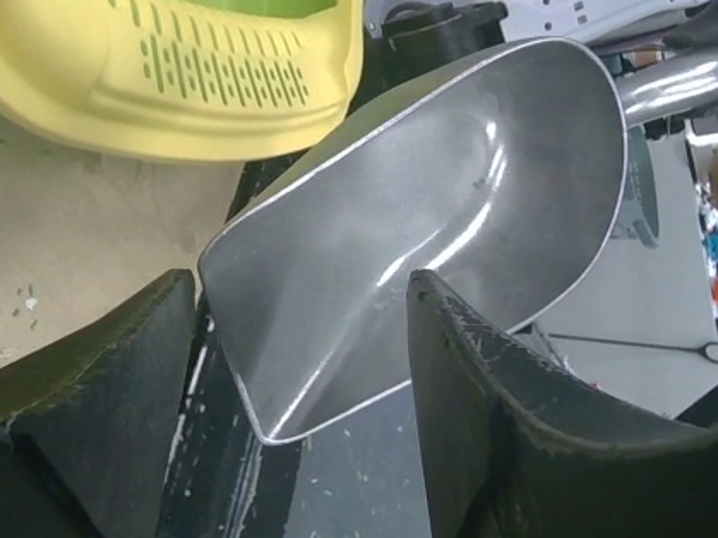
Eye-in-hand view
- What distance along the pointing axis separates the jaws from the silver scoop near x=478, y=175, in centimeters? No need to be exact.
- About 6 centimeters.
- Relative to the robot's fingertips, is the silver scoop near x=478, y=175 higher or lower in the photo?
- Higher.
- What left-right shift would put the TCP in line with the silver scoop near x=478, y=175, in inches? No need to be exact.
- 2 inches to the right.
